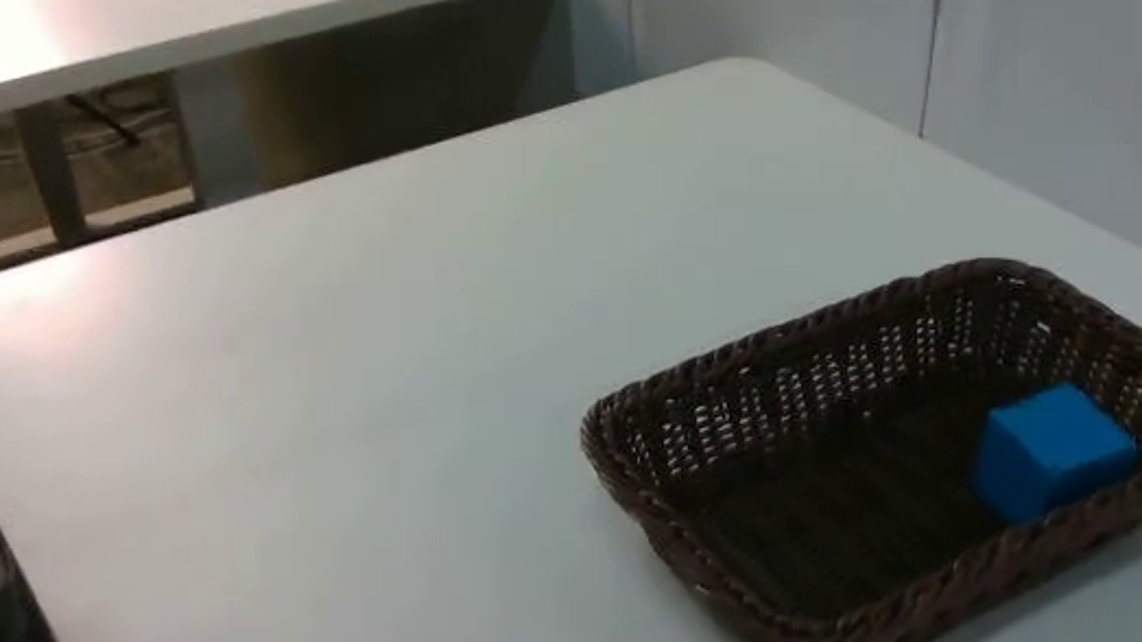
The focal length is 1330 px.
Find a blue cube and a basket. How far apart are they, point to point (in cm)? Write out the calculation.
Blue cube: at (1055, 448), depth: about 62.2 cm
Basket: at (793, 466), depth: about 69.8 cm
Difference across the image: about 11.5 cm
Depth difference = 69.8 - 62.2 = 7.6 cm
Total distance = sqrt(difference across the image^2 + depth difference^2) = sqrt(11.5^2 + 7.6^2) = 13.8 cm
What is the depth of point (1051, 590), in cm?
64.3
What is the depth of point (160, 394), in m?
0.767
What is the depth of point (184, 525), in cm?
67.9
